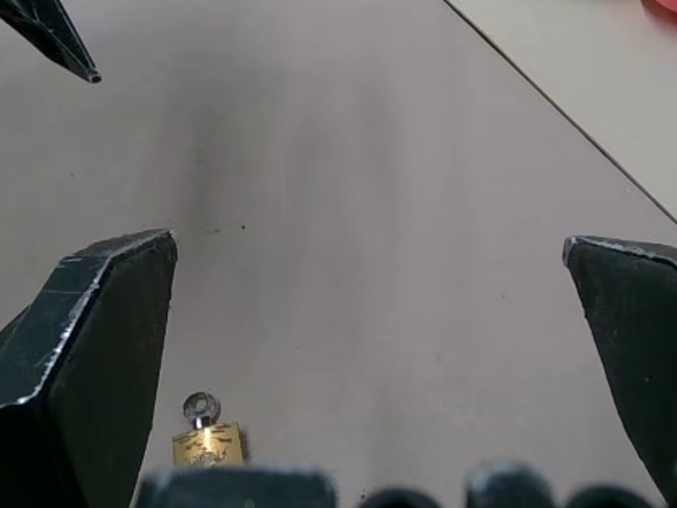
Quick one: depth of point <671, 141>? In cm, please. 29.5 cm.
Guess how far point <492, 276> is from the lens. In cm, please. 26.3 cm.
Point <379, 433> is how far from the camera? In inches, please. 9.0 in.
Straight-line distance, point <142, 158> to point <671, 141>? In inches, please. 9.9 in.
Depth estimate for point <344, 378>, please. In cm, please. 24.1 cm.
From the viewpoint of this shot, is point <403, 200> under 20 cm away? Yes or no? No.
